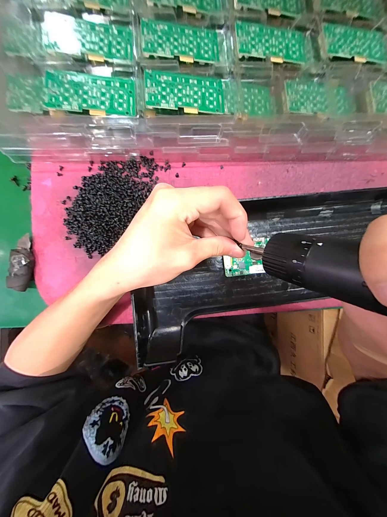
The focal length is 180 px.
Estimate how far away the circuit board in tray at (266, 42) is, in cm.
23.6
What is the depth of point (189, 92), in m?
0.216
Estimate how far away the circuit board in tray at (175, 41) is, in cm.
22.6
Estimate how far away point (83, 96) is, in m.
0.208
